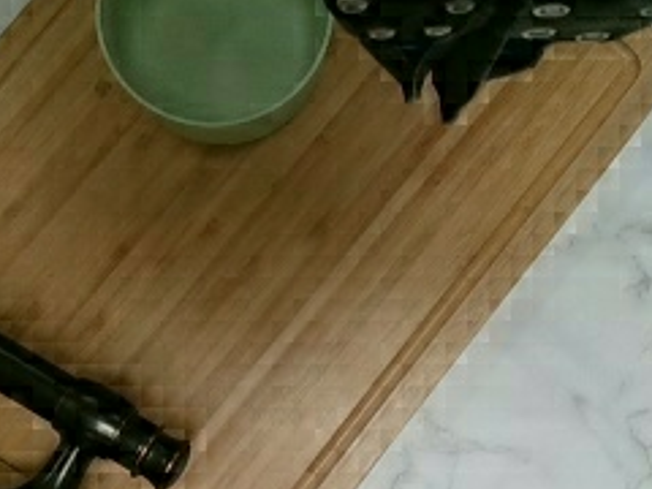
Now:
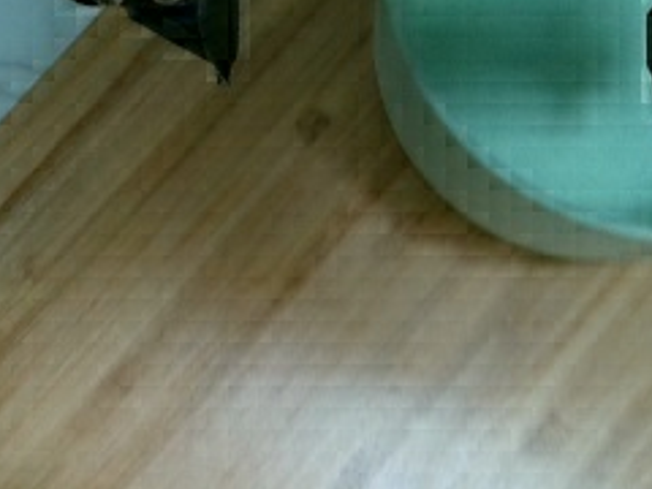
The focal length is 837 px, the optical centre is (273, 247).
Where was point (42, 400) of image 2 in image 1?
out of view
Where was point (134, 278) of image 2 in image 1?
[17, 164]
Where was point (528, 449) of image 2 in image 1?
[202, 236]
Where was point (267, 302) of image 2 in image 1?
[81, 173]
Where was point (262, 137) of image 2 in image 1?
[78, 94]
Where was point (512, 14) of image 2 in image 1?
[198, 29]
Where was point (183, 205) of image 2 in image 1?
[40, 129]
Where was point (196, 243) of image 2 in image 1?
[47, 147]
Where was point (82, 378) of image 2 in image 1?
out of view
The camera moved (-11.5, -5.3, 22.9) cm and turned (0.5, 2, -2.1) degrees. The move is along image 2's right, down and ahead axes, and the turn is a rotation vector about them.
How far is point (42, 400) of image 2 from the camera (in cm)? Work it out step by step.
In image 1: out of view, so can't triangulate
Depth by eye ≈ 20.9 cm
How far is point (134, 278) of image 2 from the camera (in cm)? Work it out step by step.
In image 1: (17, 164)
Lens distortion: small
With the camera's turn undone = (17, 164) rotated by (-0.5, -2, 2.1) degrees = (-12, 161)
Disparity in x = -12 − 134 = -146 px
Pixels from centre = -12 − 273 = -285 px
Depth = (focal length × move right − pixels from centre × move ahead) / disparity = (837 × (-11.5) − (-285) × 22.9) / (-146) = (-9625.5 − (-6526.5)) / (-146) = -3099 / (-146) = 21.2 cm
